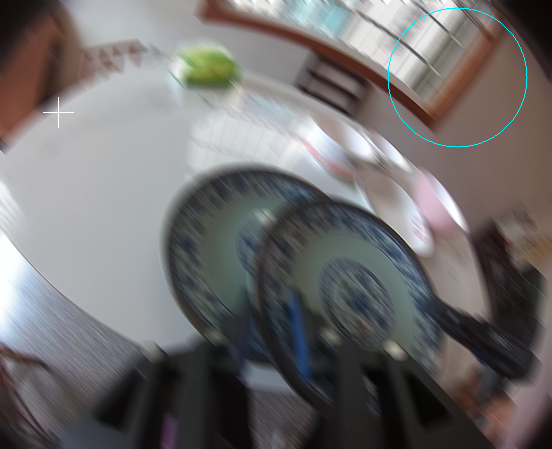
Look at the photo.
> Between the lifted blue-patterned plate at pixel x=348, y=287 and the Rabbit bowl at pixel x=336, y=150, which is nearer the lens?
the lifted blue-patterned plate
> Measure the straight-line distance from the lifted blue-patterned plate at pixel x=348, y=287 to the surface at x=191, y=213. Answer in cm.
14.8cm
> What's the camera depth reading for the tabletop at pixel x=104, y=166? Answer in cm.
18.0cm
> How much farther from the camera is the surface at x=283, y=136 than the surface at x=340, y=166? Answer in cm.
5.5cm
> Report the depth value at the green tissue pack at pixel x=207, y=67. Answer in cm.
32.8cm
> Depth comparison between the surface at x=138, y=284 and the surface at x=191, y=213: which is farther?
the surface at x=191, y=213
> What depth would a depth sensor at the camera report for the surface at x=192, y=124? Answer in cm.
27.0cm
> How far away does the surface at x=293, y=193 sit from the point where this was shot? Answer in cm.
24.0cm
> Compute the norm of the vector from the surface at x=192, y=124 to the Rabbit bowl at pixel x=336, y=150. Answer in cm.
21.5cm
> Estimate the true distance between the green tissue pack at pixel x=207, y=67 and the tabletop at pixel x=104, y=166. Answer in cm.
32.3cm
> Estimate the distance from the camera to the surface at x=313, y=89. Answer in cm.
95.9cm
